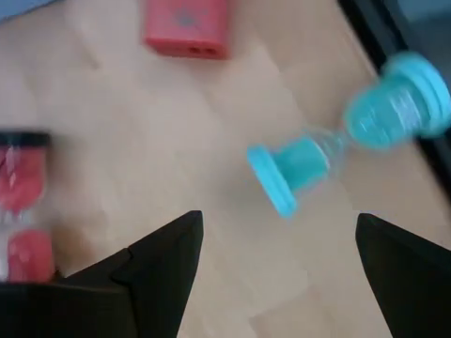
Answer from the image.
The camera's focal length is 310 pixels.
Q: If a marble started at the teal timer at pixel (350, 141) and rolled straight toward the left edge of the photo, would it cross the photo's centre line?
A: Yes.
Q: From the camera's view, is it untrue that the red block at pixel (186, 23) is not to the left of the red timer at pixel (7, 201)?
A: No.
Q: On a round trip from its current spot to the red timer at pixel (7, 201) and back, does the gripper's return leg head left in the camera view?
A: No.
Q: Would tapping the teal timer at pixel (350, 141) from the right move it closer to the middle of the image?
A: Yes.
